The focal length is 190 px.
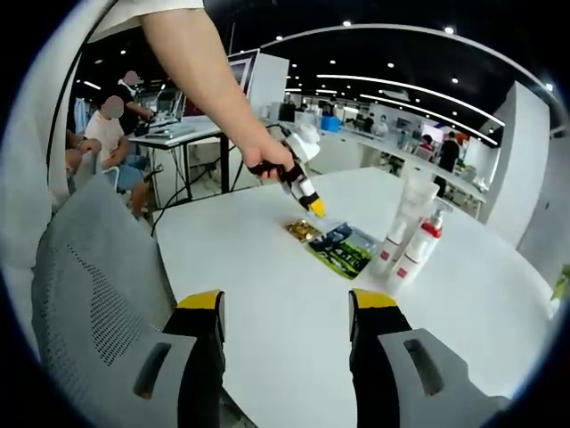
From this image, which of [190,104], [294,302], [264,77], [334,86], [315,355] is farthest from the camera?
[334,86]

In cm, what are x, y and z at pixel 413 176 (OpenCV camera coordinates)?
(20.2, -5.4, 24.8)

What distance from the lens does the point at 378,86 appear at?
4361 millimetres

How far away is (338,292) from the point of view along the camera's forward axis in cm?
27.0

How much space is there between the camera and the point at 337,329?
0.211 metres

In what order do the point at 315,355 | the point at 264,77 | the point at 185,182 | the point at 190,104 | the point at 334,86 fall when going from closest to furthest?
1. the point at 315,355
2. the point at 190,104
3. the point at 185,182
4. the point at 264,77
5. the point at 334,86

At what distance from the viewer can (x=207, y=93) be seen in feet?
0.750

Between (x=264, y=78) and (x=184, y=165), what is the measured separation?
12.027ft

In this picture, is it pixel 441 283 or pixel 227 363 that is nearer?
pixel 227 363

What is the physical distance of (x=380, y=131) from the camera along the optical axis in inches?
186.45

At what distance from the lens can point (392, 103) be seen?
14.876 feet

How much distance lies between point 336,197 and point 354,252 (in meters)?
0.263

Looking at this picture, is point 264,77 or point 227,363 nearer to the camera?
point 227,363

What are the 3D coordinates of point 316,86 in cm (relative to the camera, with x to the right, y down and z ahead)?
(91.6, -381.8, 482.1)

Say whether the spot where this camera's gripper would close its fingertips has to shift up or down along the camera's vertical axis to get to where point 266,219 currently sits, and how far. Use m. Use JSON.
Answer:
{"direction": "up", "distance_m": 0.035}

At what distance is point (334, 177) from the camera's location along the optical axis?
2.497 feet

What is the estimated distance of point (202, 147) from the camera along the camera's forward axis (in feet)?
7.662

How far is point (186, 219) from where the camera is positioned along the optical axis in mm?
384

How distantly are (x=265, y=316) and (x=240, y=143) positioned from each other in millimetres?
280

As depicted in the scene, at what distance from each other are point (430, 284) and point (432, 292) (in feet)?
0.062

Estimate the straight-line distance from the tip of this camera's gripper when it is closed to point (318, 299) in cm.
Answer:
15.3

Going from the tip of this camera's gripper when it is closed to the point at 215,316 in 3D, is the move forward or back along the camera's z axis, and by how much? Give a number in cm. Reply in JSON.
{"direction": "back", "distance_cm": 5.2}

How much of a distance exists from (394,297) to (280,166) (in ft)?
1.057

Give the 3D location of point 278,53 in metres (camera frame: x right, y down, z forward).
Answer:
(-0.219, -4.119, 3.688)

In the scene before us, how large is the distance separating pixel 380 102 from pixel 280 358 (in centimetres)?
647.2

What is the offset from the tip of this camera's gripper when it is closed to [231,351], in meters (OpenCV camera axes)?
(-0.077, 0.111, 0.042)
